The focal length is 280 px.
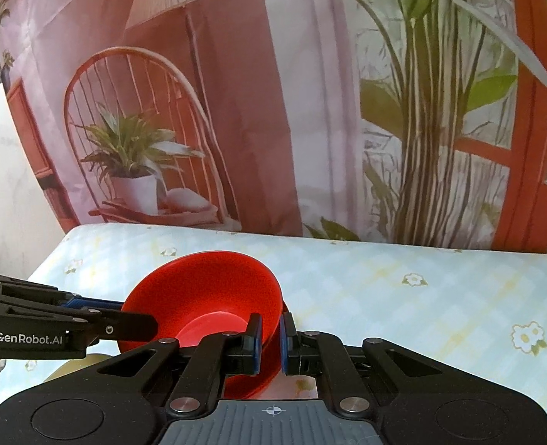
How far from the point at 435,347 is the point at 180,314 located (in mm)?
213

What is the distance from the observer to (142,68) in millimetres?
369

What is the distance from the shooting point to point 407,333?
0.219 meters

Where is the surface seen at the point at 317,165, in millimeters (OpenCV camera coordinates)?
(58, -76, 377)

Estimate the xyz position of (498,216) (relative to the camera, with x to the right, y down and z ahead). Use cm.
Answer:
(28.9, -1.6, 28.9)

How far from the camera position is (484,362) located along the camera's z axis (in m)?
0.172

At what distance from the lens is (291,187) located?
415 millimetres

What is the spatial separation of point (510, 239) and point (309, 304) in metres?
0.295

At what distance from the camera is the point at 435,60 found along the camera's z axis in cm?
23.5

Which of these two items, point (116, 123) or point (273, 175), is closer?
point (273, 175)

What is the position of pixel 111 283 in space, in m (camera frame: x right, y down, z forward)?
(-0.223, 0.079, 0.347)

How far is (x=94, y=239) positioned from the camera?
18.45 inches

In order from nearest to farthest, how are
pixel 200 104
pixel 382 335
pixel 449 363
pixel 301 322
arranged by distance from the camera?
pixel 449 363
pixel 382 335
pixel 301 322
pixel 200 104

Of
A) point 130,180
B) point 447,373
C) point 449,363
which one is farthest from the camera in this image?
point 130,180

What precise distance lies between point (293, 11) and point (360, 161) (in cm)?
20.3

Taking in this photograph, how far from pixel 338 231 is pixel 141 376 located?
1.272ft

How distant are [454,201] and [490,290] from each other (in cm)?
12.5

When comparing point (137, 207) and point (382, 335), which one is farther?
point (137, 207)

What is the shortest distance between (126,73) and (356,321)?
0.482 m

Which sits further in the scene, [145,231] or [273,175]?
[145,231]

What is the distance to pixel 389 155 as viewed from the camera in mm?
324

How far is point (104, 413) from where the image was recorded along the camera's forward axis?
4.3cm

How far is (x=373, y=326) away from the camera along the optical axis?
233mm
